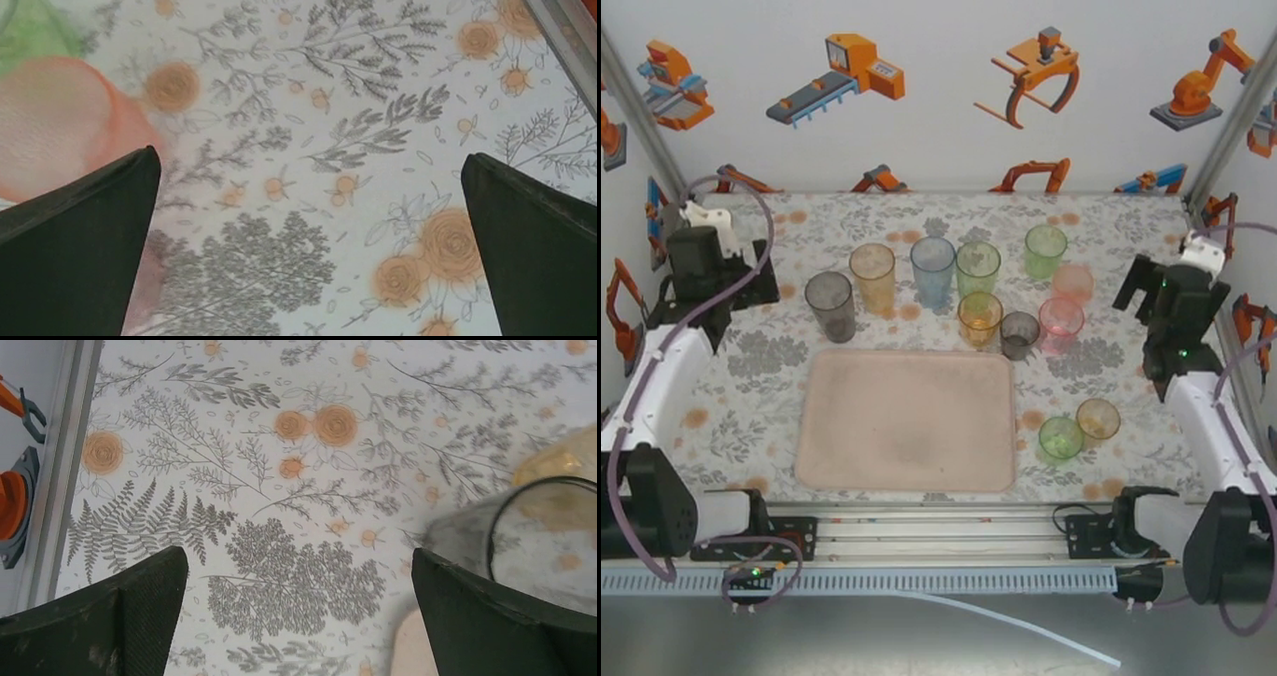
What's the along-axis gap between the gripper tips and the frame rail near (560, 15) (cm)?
19.5 cm.
